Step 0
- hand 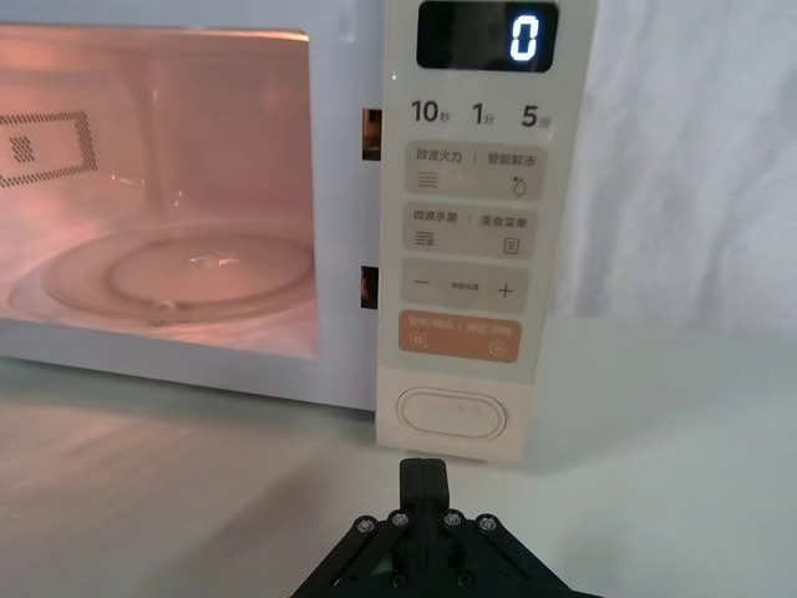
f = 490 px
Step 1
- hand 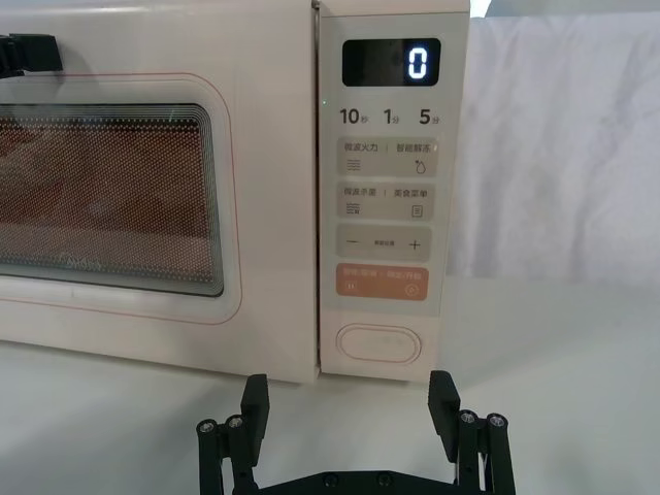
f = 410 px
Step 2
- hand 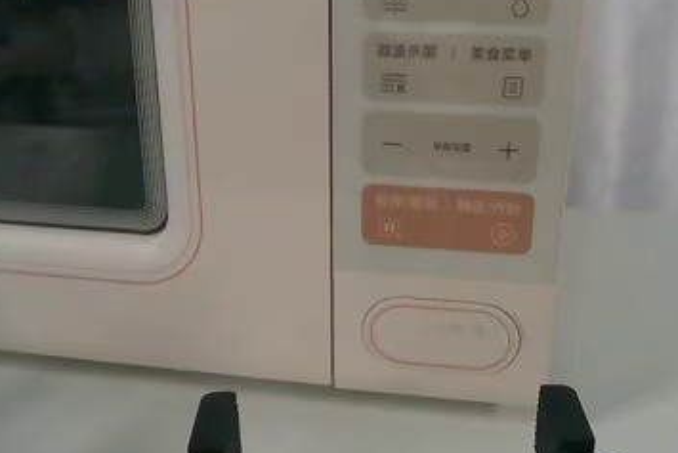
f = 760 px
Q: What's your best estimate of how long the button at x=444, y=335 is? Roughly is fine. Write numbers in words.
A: Fifty-seven millimetres.
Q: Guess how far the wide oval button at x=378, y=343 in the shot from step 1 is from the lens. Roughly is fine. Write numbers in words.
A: Two hundred seventy-eight millimetres.
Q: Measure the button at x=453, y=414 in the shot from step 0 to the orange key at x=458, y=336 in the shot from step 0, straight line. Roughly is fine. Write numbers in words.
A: Forty-six millimetres.
